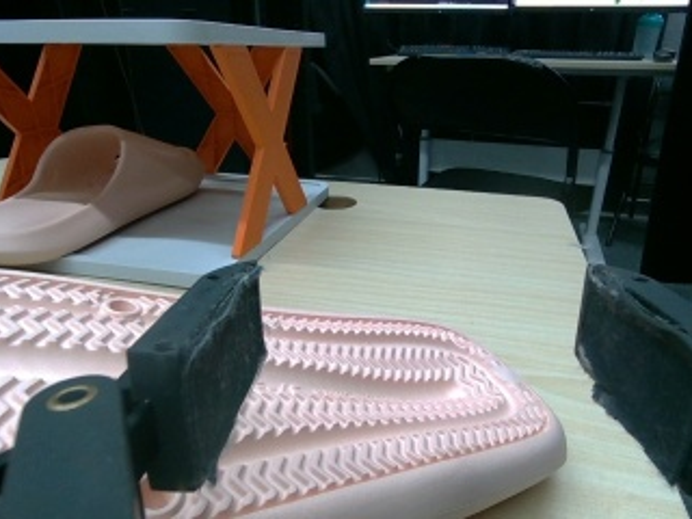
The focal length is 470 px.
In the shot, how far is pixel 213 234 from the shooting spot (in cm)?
41.2

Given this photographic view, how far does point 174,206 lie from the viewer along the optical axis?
1.616 ft

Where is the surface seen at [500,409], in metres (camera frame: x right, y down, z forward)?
(0.062, 0.060, 0.183)

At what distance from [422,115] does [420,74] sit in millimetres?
108

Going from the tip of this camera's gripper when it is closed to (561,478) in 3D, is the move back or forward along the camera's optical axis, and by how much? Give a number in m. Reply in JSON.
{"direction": "forward", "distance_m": 0.077}

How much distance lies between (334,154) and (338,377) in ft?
7.471

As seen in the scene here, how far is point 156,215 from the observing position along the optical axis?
0.470 m

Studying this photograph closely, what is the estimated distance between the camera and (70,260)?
1.217 ft

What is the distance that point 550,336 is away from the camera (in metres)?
0.280

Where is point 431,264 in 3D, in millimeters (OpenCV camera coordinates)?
(70, 4, 377)

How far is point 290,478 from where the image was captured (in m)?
0.116

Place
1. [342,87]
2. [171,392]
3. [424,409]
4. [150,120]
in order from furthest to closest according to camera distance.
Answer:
1. [342,87]
2. [150,120]
3. [424,409]
4. [171,392]

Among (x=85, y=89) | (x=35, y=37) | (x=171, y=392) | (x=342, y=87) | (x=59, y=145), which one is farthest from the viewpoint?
(x=342, y=87)

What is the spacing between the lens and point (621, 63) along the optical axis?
1533 millimetres

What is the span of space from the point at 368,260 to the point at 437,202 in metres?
0.175

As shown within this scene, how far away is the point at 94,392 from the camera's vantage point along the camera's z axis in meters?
0.064

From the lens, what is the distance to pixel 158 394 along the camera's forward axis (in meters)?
0.067

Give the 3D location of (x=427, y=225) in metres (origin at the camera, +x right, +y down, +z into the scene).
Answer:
(0.080, -0.033, 0.454)

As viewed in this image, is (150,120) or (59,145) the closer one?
(59,145)

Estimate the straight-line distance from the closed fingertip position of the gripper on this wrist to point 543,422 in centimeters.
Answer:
10.8

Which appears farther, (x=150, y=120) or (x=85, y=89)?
(x=150, y=120)

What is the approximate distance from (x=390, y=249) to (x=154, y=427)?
0.346m

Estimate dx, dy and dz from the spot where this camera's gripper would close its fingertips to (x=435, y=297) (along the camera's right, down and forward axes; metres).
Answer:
(0.047, 0.020, 0.217)

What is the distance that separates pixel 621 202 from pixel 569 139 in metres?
1.231

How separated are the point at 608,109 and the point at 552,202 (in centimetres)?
164.4

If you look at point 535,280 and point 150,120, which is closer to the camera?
point 535,280

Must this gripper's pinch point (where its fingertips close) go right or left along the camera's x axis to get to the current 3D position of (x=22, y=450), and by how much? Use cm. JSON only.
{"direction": "left", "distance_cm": 5.2}
